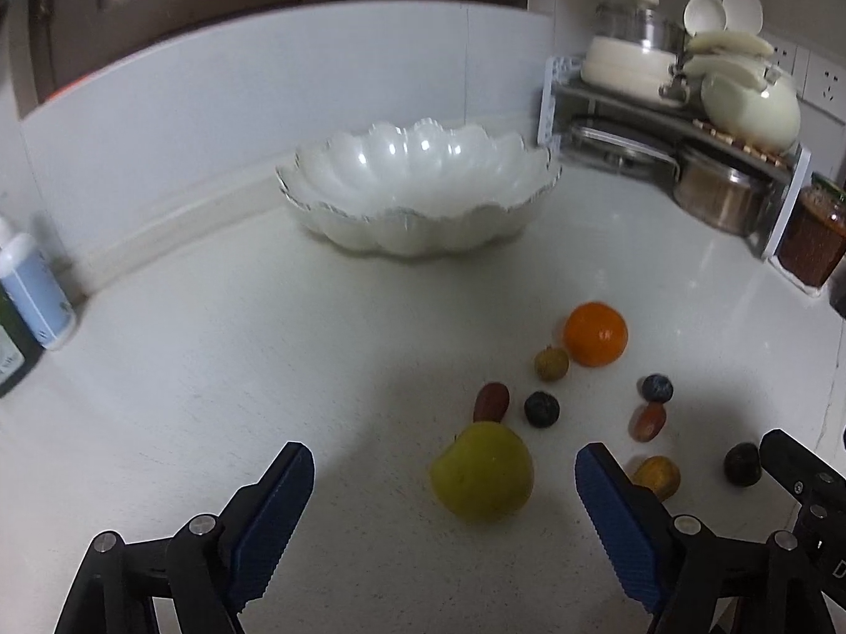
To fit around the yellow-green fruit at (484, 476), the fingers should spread 4.6 centimetres.
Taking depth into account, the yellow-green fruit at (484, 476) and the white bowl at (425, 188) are 37.0 centimetres apart.
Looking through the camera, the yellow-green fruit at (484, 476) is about 15.9 centimetres away.
